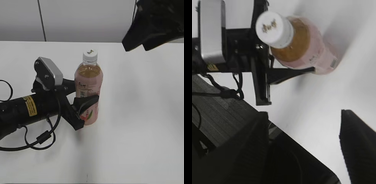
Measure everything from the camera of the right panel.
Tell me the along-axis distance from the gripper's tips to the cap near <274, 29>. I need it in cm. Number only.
8

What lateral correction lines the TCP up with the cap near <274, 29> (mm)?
left by 27

